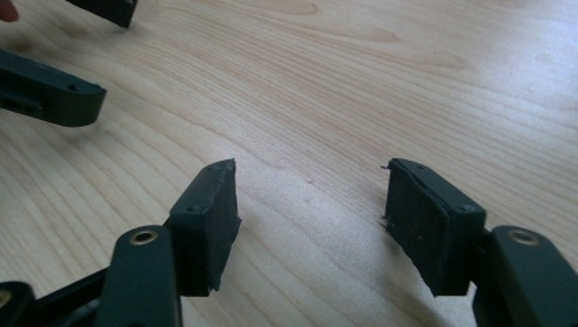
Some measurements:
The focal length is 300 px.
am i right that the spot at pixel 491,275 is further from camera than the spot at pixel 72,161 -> no
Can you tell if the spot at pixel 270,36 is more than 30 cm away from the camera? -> no
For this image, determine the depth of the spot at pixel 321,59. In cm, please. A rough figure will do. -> about 15 cm
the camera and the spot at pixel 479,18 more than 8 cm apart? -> yes
